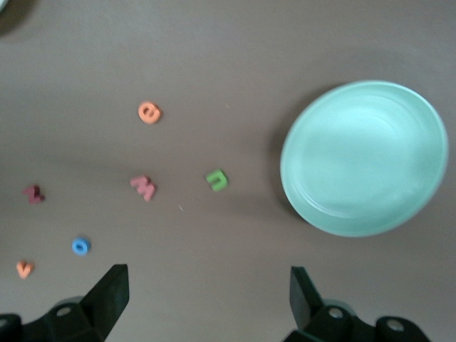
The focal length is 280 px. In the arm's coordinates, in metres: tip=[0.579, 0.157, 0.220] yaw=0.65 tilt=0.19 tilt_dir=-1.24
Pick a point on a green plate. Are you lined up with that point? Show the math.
Green plate: at (363, 162)
Going straight down, the gripper lands at: (229, 167)
Offset right in the picture ≈ 0.176 m
Offset up in the picture ≈ 0.010 m
Picture right, in the arm's axes = (cos(yaw), sin(yaw)) = (cos(0.65), sin(0.65)) = (0.796, 0.605)
Picture up, in the arm's axes = (-sin(yaw), cos(yaw)) = (-0.605, 0.796)
Move = offset right * picture right + offset up * picture up = 0.176 * (0.796, 0.605) + 0.010 * (-0.605, 0.796) = (0.134, 0.114) m
Target = tip + move = (0.579, 0.157) + (0.134, 0.114) = (0.713, 0.271) m
Length of the move = sqrt(0.134^2 + 0.114^2) = 0.176 m
Lined up (within 0.02 m)? 0.176 >= 0.02, so no
